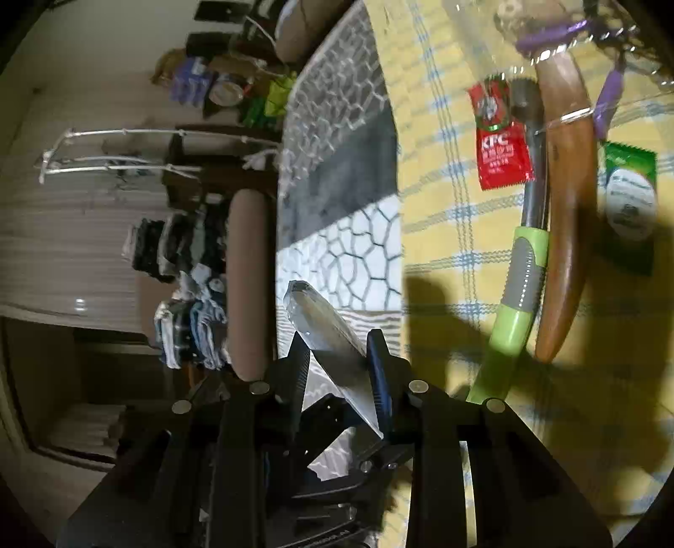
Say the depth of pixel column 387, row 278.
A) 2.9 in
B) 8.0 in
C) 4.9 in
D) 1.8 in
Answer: B
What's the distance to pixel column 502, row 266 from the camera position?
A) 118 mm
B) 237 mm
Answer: A
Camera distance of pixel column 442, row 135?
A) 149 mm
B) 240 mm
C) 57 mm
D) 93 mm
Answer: A
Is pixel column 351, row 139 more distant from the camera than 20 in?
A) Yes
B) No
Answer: B
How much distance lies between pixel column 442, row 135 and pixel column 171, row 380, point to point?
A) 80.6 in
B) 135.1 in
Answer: B
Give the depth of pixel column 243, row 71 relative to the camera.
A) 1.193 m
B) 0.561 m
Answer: A
